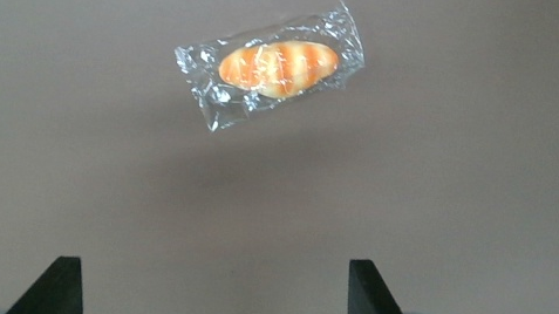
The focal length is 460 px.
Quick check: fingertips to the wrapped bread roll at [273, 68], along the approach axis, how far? Around 33.8 cm forward.
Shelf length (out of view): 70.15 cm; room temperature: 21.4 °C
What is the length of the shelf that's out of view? The shelf is 70.15 cm long.
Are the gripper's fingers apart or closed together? The gripper's fingers are apart, with a wide gap between them.
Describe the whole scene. A small striped orange and cream bread roll, possibly a toy, lies in clear plastic wrapping on a plain grey-brown surface. The dark tips of a gripper show at the bottom left and bottom right. The rest of the surface is empty.
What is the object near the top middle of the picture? A plastic-wrapped bread roll, possibly a toy
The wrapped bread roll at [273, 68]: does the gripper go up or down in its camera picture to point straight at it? Nudge it up.
